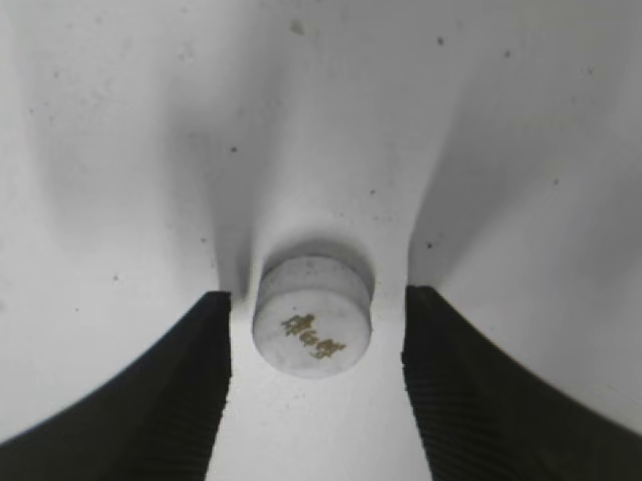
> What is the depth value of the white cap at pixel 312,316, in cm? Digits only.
11.7
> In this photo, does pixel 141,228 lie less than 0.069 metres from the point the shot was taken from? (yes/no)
no
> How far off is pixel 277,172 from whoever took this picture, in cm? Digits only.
11.0
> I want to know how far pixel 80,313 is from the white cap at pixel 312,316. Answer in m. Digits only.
0.064
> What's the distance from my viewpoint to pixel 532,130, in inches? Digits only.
4.1
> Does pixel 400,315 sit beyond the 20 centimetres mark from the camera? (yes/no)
no
